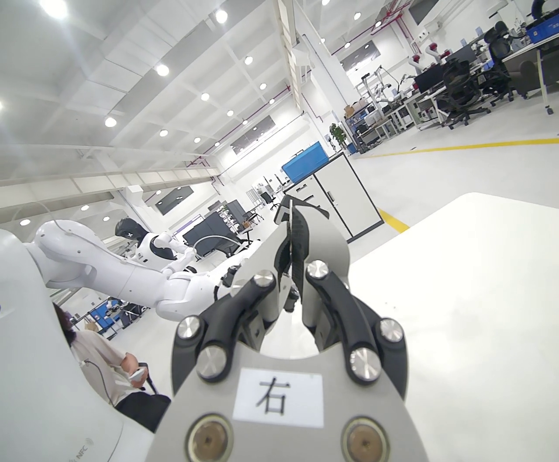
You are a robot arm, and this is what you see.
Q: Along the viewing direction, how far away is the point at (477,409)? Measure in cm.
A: 20.0 cm
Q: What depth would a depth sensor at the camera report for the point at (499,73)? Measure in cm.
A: 299.6 cm
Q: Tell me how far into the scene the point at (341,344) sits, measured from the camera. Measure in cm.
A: 6.4 cm
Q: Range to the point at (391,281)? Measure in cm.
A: 46.1 cm
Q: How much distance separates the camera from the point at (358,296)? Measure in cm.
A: 48.9 cm
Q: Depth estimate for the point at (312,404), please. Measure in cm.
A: 4.8 cm
